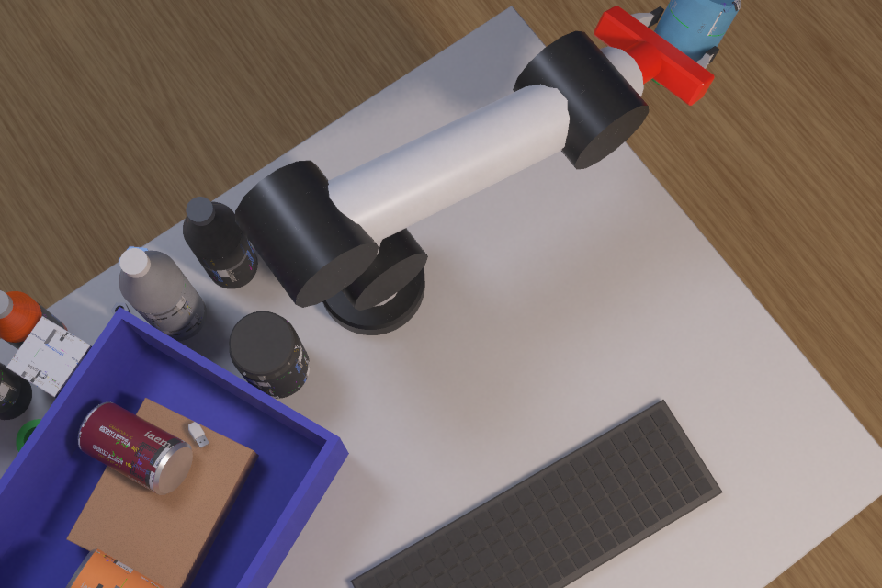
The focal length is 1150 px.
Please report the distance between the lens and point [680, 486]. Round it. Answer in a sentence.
The photo places point [680, 486] at a depth of 136 centimetres.
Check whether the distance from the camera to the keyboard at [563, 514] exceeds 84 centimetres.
yes
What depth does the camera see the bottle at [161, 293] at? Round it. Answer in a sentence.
The bottle at [161, 293] is at a depth of 128 centimetres.
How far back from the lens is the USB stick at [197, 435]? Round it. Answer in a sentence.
The USB stick at [197, 435] is at a depth of 134 centimetres.
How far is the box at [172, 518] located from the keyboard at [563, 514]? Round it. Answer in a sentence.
The box at [172, 518] and the keyboard at [563, 514] sit about 46 centimetres from each other.
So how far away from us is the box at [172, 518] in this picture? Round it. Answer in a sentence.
The distance between the camera and the box at [172, 518] comes out to 133 centimetres.
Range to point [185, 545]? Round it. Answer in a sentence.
From the viewpoint of this photo, point [185, 545] is 132 centimetres away.
